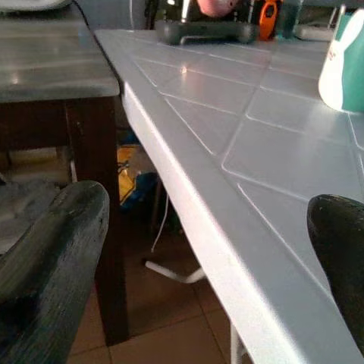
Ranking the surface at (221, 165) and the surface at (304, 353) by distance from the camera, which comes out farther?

the surface at (221, 165)

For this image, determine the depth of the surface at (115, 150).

roughly 0.436 metres

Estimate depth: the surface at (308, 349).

roughly 0.122 metres

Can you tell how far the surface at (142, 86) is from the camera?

roughly 0.358 metres

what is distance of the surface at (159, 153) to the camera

roughly 0.266 metres

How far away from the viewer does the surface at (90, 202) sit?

roughly 0.086 metres

